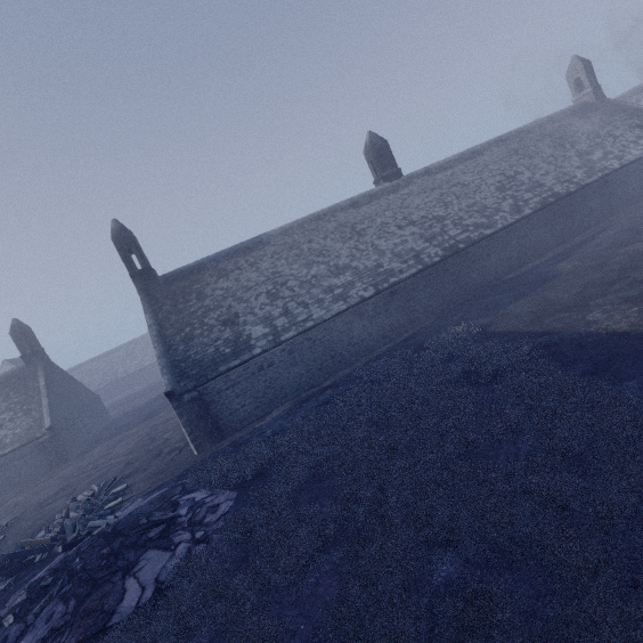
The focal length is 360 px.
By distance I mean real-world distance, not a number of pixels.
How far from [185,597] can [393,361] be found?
433 inches

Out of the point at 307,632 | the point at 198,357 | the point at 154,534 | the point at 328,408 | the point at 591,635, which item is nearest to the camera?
the point at 591,635

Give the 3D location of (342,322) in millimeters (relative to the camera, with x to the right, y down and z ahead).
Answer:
(1118, 28, 19462)

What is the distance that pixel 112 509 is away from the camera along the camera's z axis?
15.1m

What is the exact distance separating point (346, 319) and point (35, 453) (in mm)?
27489

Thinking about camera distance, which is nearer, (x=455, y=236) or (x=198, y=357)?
(x=198, y=357)

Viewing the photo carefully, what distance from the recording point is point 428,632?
5.04 metres

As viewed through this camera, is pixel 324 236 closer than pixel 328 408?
No

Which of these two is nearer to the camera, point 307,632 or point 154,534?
point 307,632

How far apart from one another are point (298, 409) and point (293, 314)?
5.28 metres

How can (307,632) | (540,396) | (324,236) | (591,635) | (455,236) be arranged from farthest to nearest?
(324,236) → (455,236) → (540,396) → (307,632) → (591,635)

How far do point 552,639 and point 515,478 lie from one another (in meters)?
2.88

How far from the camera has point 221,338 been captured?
18769 millimetres

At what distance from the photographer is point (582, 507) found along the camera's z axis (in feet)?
18.1

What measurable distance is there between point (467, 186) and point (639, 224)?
10.3 m

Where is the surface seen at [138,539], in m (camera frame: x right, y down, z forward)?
(-5.16, 6.16, 10.29)

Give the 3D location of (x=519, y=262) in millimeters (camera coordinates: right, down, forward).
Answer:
(12546, -3730, 23216)

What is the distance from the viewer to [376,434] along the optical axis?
10.3 m

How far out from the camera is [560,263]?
20.1m

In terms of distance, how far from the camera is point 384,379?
14.9 m

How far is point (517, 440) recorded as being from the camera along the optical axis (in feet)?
26.6

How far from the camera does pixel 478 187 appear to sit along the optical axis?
26170 millimetres

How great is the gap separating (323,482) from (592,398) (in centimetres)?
665
